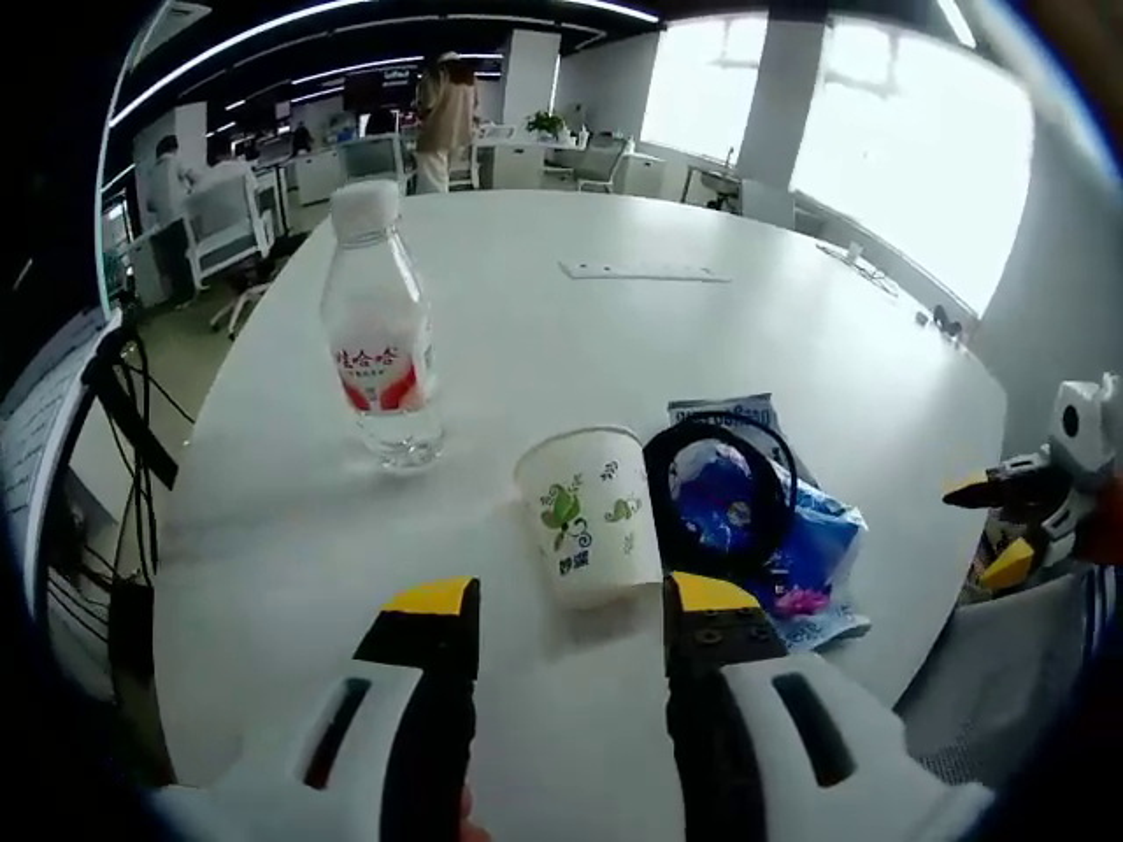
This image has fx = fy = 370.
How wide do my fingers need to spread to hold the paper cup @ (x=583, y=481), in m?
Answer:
I'd say 0.058 metres.
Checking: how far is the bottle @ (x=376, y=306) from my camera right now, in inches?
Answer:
Close to 5.6 inches.
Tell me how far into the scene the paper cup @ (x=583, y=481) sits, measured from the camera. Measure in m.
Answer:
Roughly 0.172 metres from the viewpoint.
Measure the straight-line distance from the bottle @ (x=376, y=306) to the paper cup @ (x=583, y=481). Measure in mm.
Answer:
roughly 125 millimetres
